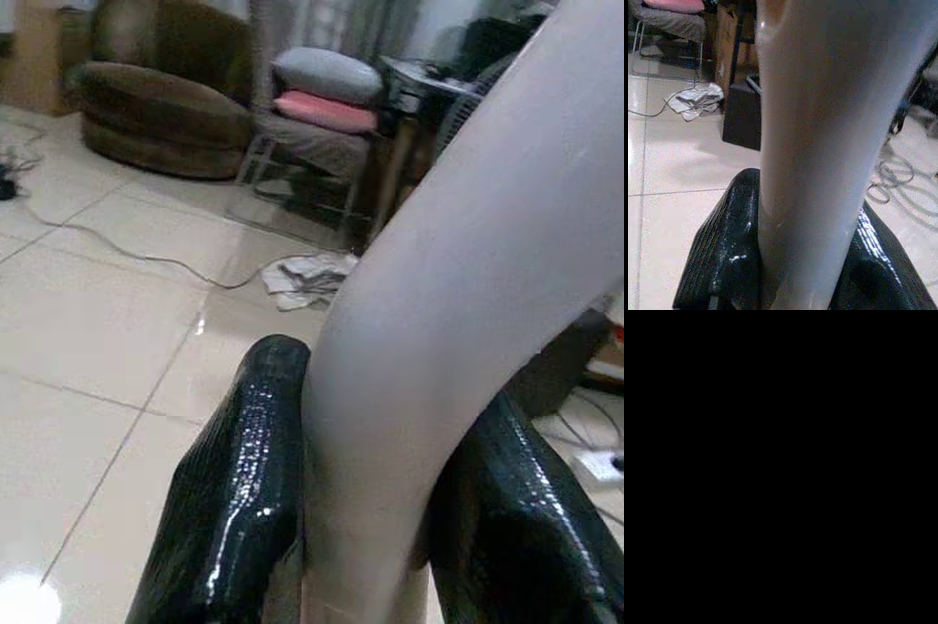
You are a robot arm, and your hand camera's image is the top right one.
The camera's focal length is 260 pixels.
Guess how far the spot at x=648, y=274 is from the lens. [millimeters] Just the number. 694
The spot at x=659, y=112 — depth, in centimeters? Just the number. 127.3
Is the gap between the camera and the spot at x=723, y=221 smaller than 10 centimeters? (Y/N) Y.
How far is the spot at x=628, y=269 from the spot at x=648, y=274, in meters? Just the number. 0.055
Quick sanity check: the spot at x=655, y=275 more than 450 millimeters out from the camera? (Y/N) Y.
